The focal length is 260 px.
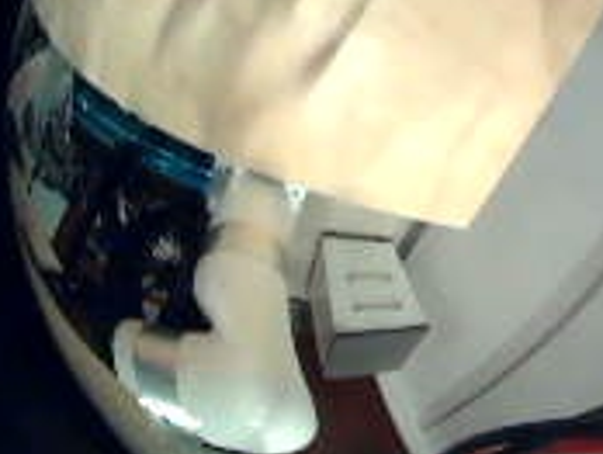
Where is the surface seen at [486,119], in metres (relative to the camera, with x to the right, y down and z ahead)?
(0.245, -0.142, 0.278)

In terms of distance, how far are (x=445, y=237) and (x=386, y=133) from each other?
94.5cm

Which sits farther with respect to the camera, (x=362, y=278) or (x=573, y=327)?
(x=362, y=278)

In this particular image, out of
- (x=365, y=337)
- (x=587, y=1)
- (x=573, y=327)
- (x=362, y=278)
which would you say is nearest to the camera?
(x=587, y=1)

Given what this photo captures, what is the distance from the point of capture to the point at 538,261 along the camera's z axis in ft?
2.017

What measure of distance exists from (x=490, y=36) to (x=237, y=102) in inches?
12.60

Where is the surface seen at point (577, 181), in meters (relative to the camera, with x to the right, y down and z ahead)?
(0.759, -0.066, 0.461)

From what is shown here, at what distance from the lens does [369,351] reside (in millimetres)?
1165

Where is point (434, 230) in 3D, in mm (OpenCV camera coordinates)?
(596, 42, 1157)

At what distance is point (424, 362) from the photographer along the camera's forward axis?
1.195m

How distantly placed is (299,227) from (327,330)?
0.508 metres

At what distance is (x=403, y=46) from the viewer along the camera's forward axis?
0.233 metres

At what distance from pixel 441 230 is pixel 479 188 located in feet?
2.683

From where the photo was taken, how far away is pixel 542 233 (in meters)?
0.598

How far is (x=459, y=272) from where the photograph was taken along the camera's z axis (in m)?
0.987

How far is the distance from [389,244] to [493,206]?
0.666 metres

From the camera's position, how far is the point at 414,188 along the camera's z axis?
0.365m

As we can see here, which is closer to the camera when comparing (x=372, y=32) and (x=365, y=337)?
(x=372, y=32)

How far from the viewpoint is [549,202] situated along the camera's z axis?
0.566m

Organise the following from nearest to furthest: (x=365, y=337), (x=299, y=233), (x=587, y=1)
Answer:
(x=587, y=1)
(x=365, y=337)
(x=299, y=233)

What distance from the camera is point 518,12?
166 mm

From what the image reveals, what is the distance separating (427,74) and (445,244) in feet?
3.257
